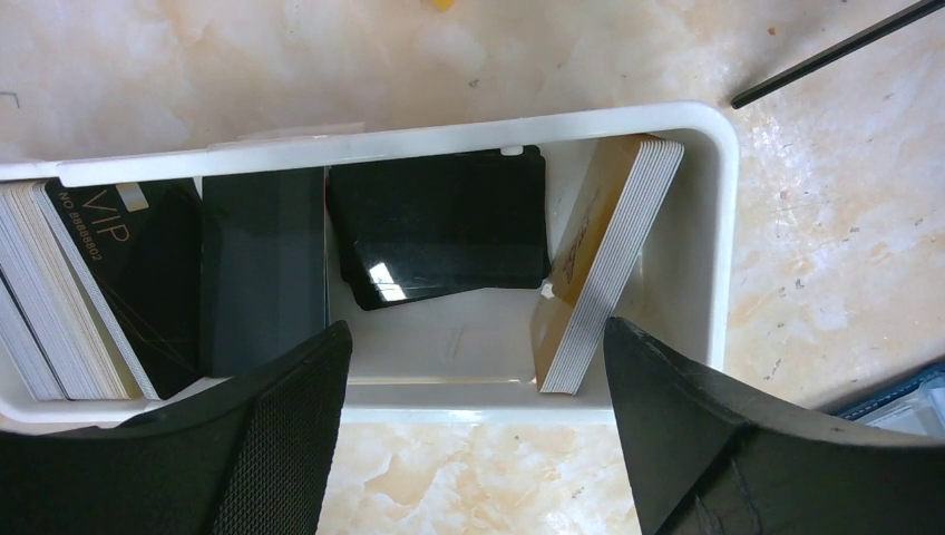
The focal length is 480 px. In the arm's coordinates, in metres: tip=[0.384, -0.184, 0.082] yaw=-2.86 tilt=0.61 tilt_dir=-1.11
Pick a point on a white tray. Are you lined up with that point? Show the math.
White tray: pixel (441, 359)
Where the gripper would land if lowered straight down: (495, 280)
Gap right in the picture: about -0.020 m
Gap up in the picture: about -0.030 m
Picture right, in the arm's axes = (cos(yaw), sin(yaw)) = (cos(-2.86), sin(-2.86)) = (-0.961, -0.278)
Picture up, in the arm's axes = (-sin(yaw), cos(yaw)) = (0.278, -0.961)
Move = gap right * picture right + gap up * picture up = -0.020 * (-0.961, -0.278) + (-0.030) * (0.278, -0.961) = (0.011, 0.034) m
Target = tip + move = (0.384, -0.184) + (0.011, 0.034) = (0.395, -0.150) m
Length of the move = sqrt(0.011^2 + 0.034^2) = 0.036 m
Lined up (within 0.02 m)? 0.036 >= 0.02, so no
